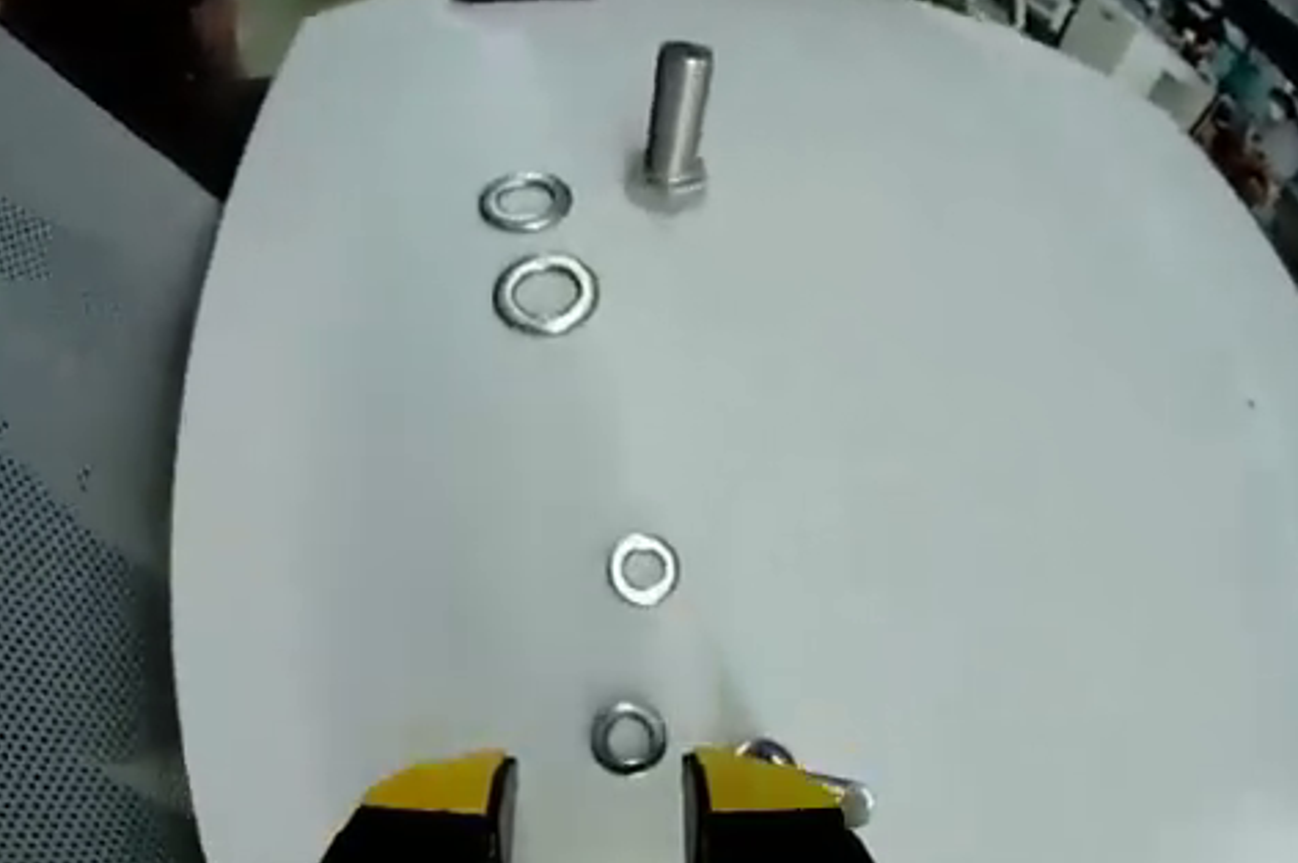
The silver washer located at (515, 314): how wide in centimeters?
3.4cm
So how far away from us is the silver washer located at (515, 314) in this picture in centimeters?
18.5cm
